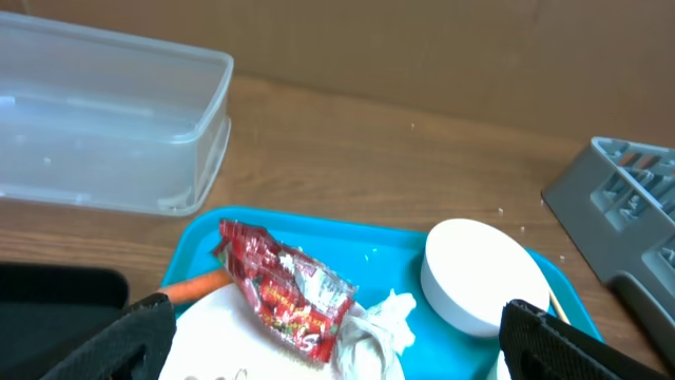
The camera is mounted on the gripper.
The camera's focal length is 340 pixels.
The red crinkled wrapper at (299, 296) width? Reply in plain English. roughly 57 mm
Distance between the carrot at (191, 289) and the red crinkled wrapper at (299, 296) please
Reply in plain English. Roughly 84 mm in a straight line.
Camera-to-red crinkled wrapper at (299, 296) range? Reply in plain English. I'd say 276 mm.
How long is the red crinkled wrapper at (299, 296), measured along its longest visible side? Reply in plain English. It comes to about 113 mm.
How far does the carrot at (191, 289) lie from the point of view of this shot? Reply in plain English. About 267 mm from the camera.
